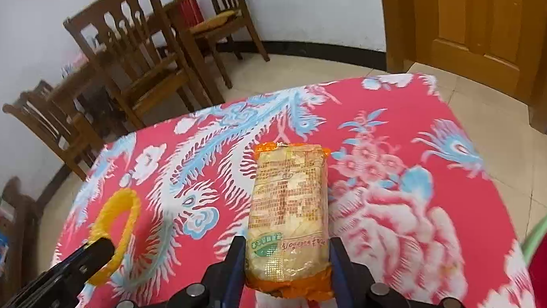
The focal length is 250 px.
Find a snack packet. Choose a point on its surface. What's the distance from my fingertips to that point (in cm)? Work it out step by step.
Where the fingertips would meet: at (289, 248), depth ≈ 12.9 cm
Snack packet: at (286, 252), depth ≈ 10.7 cm
Forward = object depth − fingertip depth = 10.7 − 12.9 = -2.2 cm
Right of the fingertips ≈ -0.2 cm
Down from the fingertips ≈ -0.5 cm
Distance = √(forward² + right² + down²) = √((-2.2)² + (-0.2)² + (-0.5)²) = 2.3 cm
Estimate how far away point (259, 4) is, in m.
1.417
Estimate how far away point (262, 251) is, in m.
0.110
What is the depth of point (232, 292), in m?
0.081
